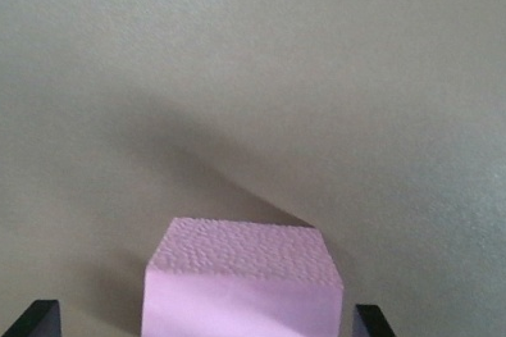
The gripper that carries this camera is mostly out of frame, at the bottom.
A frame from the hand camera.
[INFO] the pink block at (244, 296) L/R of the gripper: right
